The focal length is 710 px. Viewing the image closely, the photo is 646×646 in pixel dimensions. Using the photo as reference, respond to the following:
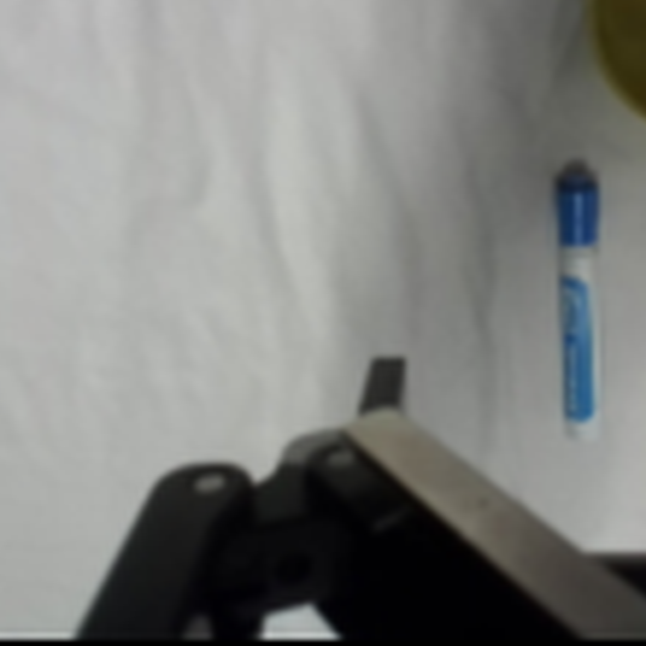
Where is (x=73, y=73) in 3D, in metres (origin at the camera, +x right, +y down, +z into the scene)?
(-0.107, -0.110, 0.331)

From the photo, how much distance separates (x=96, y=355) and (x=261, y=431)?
0.090 meters

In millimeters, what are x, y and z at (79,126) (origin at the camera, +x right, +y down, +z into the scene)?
(-107, -89, 339)

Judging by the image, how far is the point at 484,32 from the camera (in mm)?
282

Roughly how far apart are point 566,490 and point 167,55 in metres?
0.279

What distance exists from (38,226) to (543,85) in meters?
0.243

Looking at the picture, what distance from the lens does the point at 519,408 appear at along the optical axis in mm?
341

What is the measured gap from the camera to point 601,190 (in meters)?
0.294

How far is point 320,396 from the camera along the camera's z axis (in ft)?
1.194

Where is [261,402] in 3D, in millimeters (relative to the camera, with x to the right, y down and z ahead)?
(-29, 40, 373)

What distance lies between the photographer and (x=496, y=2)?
277 mm

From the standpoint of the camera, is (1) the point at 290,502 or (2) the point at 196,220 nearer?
(1) the point at 290,502

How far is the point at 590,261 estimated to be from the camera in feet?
0.965

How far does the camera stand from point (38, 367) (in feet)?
1.292

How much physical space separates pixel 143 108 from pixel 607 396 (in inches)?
9.91

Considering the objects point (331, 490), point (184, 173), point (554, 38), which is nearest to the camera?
point (331, 490)

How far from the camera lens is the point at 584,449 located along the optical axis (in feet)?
1.117

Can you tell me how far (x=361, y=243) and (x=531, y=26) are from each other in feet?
0.397

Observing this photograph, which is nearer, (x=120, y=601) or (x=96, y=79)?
(x=120, y=601)

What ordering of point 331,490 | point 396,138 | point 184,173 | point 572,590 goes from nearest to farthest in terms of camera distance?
point 572,590 → point 331,490 → point 396,138 → point 184,173

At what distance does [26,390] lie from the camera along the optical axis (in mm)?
401

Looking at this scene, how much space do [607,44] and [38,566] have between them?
40.9 cm

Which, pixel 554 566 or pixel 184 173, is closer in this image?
pixel 554 566
